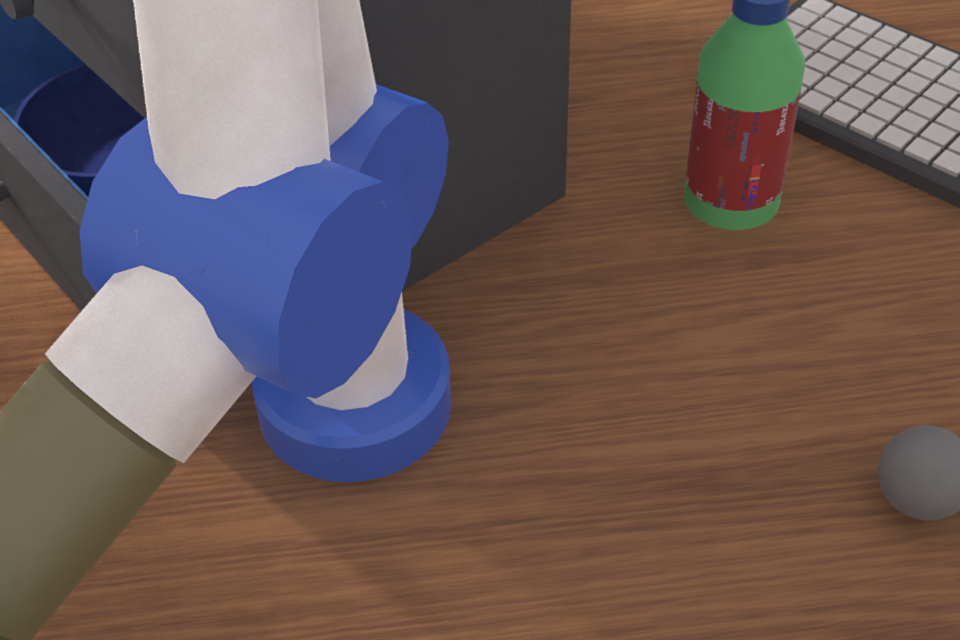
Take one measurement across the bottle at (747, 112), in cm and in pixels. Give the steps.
Actual span ≈ 5.7 cm
Opposite edges: (694, 106), (795, 119)
Span in pixels = √((795 - 694)² + (119 - 106)²) = 102 px
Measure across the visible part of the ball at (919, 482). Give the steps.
Actual span ≈ 4.3 cm
Opposite edges: (919, 426), (919, 518)
Span in pixels = 518 - 426 = 92 px
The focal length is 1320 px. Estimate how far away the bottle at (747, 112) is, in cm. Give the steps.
Depth = focal length · actual span / span in pixels = 1320 · 5.7 / 102 = 73.8 cm
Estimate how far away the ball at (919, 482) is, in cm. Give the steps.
Depth = focal length · actual span / span in pixels = 1320 · 4.3 / 92 = 61.7 cm
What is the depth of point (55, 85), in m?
0.828
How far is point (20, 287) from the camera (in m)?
0.767
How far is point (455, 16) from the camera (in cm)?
66.0
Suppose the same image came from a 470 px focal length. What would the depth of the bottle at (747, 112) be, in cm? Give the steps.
Depth = focal length · actual span / span in pixels = 470 · 5.7 / 102 = 26.3 cm
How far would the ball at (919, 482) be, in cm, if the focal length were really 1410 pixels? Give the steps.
Depth = focal length · actual span / span in pixels = 1410 · 4.3 / 92 = 65.9 cm
